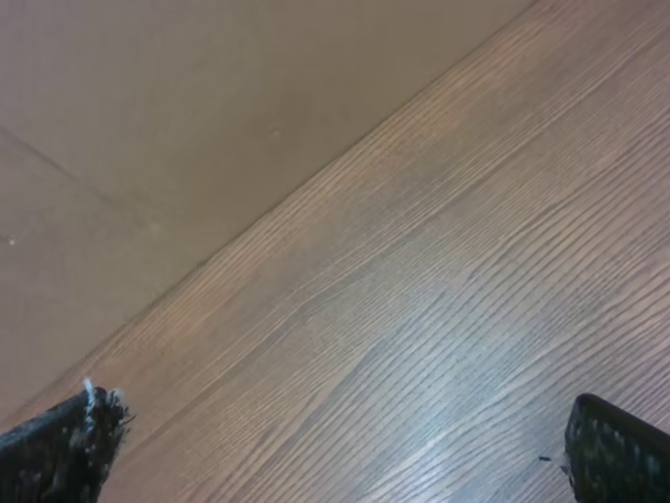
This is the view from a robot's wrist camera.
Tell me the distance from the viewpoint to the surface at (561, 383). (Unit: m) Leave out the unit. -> 0.459
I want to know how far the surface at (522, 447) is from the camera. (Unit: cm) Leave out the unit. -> 45.0
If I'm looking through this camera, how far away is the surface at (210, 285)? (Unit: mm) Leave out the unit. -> 648
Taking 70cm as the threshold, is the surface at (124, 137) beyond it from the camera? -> Nope.
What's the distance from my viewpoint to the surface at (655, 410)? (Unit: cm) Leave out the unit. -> 42.5
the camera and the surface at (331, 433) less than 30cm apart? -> Nope.
